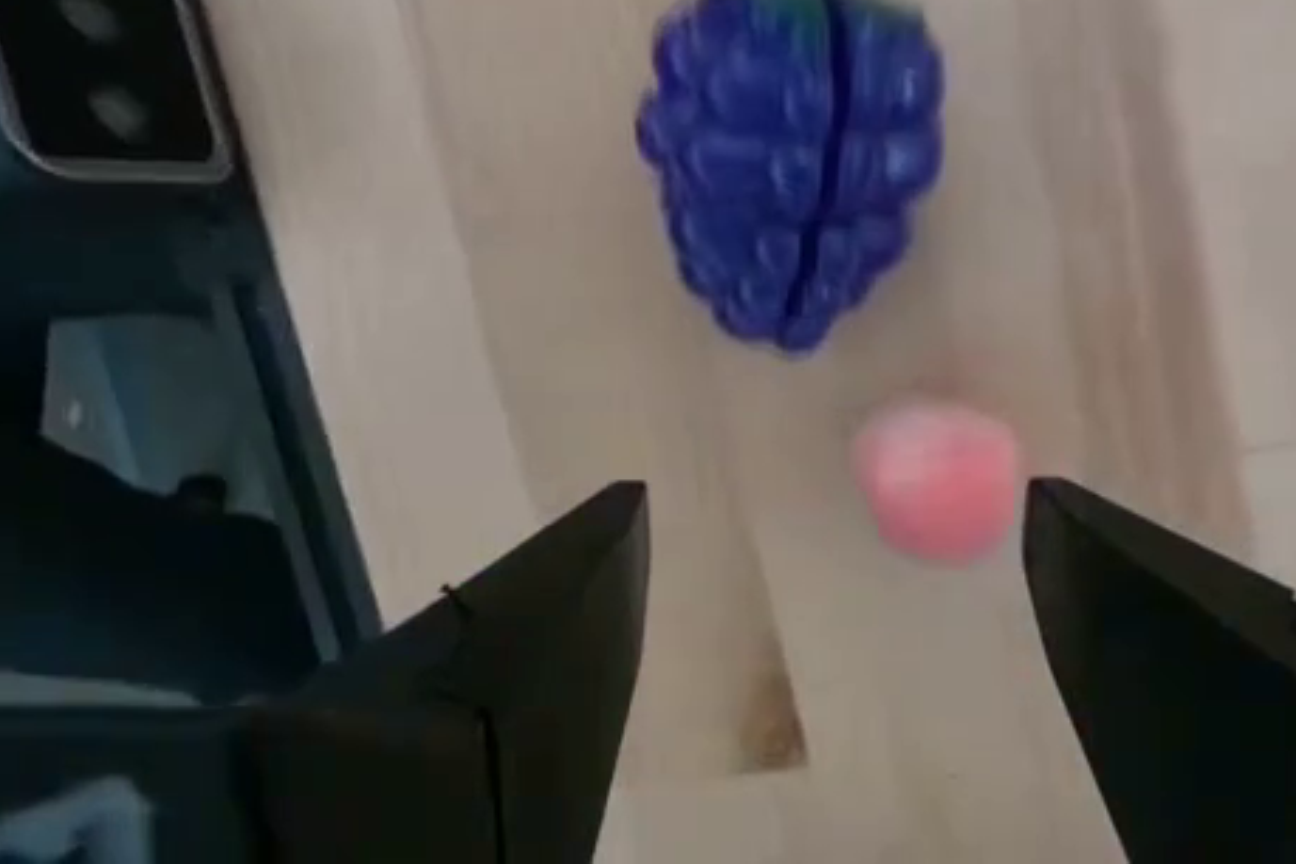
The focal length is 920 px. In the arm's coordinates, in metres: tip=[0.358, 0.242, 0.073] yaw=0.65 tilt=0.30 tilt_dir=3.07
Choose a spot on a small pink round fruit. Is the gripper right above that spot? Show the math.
Small pink round fruit: pixel (933, 450)
Going straight down, the gripper lands at: (885, 397)
Error right in the picture ≈ 0.010 m
Error up in the picture ≈ -0.010 m
Picture right, in the arm's axes = (cos(yaw), sin(yaw)) = (cos(0.65), sin(0.65)) = (0.796, 0.605)
Picture up, in the arm's axes = (-sin(yaw), cos(yaw)) = (-0.605, 0.796)
Move = error right × picture right + error up × picture up = 0.010 × (0.796, 0.605) + (-0.010) × (-0.605, 0.796) = (0.014, -0.002) m
Goal = tip + move = (0.358, 0.242) + (0.014, -0.002) = (0.372, 0.240) m
Distance to move = √(0.014² + (-0.002)²) = 0.014 m
Lined up (within 0.02 m)? 0.014 < 0.02, so yes
